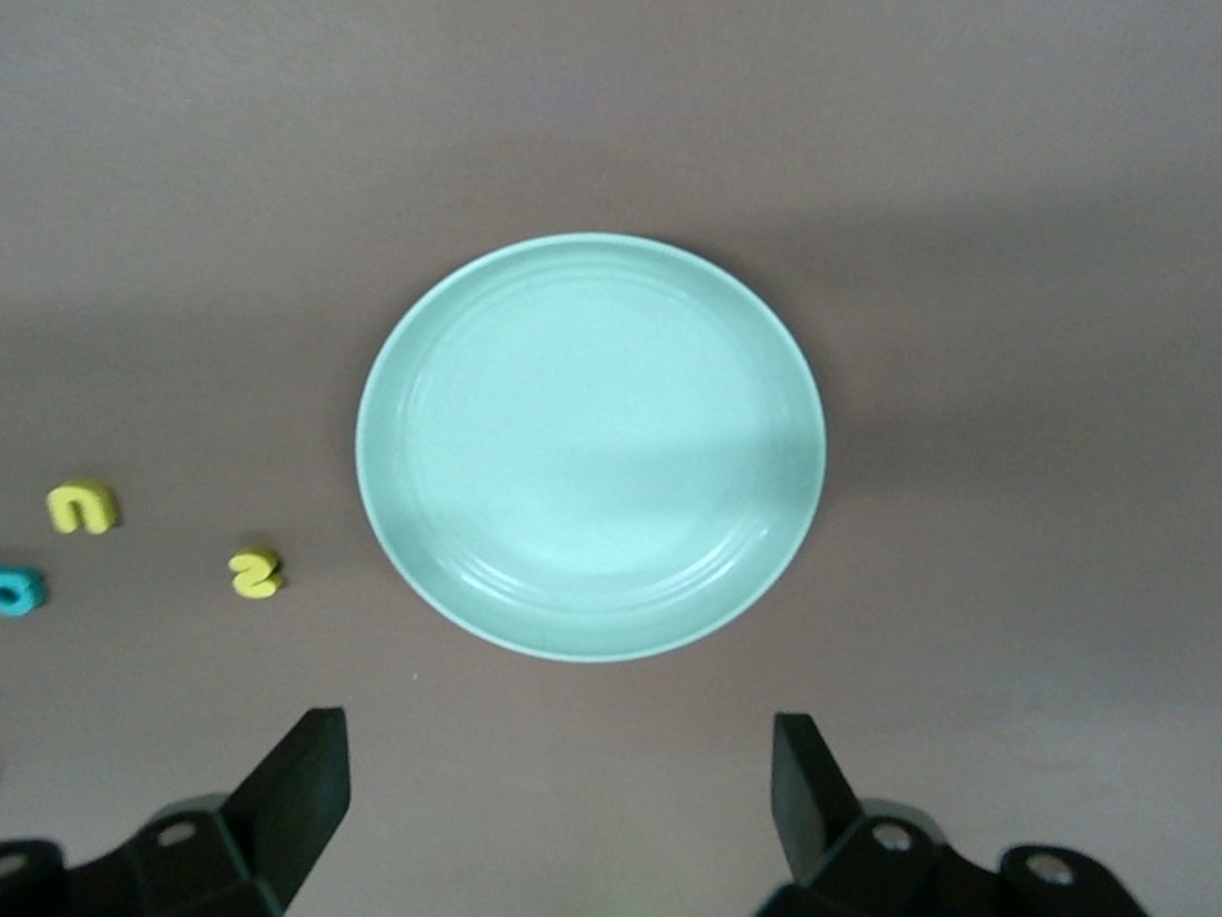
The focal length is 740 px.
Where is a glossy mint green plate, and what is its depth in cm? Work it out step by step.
Pixel: (592, 419)
Opposite edges: (358, 447), (823, 447)
Apparent size = 823 − 358 = 465 px
Physical size ≈ 19.5 cm
Distance from the camera = focal length × physical size / apparent size = 740 × 19.5 / 465 = 31.0 cm
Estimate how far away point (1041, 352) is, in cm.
31.8
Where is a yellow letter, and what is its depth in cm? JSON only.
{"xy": [79, 505], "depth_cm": 34.4}
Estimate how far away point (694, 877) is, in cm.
46.2
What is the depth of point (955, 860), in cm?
10.6
